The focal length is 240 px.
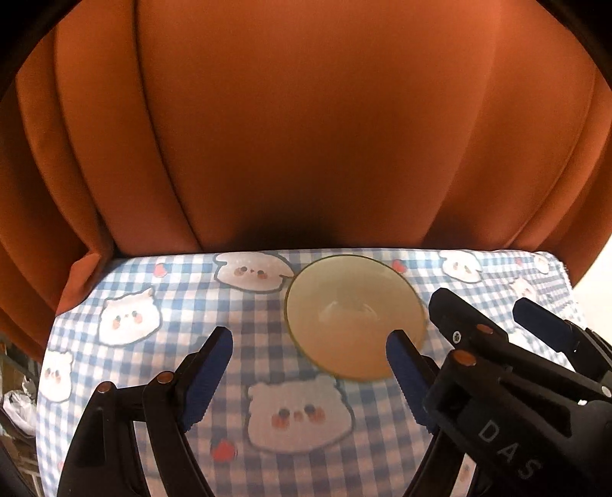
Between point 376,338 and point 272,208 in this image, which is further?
point 272,208

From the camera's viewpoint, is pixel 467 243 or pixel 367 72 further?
pixel 467 243

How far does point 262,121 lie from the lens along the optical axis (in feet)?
0.601

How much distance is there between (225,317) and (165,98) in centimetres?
23.0

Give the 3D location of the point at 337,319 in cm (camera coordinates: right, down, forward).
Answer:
(2.8, 5.0, 22.3)

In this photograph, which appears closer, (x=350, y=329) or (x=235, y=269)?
(x=350, y=329)

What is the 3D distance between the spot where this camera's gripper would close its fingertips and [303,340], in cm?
4.0

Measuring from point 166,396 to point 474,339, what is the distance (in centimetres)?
10.7

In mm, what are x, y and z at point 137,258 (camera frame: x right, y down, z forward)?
(-244, -13, 272)

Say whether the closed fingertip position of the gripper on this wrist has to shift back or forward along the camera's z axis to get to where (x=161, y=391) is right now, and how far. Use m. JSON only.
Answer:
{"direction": "back", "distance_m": 0.069}

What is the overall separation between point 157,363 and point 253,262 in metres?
0.168

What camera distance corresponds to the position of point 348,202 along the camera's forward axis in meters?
0.282

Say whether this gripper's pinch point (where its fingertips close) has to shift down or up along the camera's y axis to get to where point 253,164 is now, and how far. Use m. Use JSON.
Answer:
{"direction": "up", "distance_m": 0.140}

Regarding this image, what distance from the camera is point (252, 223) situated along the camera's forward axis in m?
0.291

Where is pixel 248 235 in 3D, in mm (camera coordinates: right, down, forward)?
(-80, -43, 308)

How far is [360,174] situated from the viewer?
0.813 ft

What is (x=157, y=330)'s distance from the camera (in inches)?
8.50

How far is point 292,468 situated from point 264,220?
276 mm

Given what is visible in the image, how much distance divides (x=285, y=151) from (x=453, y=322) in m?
0.209

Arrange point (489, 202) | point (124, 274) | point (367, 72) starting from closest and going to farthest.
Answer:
1. point (367, 72)
2. point (124, 274)
3. point (489, 202)

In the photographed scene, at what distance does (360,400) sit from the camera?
0.196 meters

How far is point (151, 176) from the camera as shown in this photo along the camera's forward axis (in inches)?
7.57

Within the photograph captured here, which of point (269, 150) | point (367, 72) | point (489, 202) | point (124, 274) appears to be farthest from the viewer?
point (489, 202)

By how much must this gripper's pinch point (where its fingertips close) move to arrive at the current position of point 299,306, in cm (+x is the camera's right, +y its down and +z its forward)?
(-0.7, -0.3, 6.5)

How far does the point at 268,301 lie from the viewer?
0.850 ft

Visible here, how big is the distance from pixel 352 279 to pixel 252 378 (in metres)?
0.136

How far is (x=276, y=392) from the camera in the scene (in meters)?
0.195
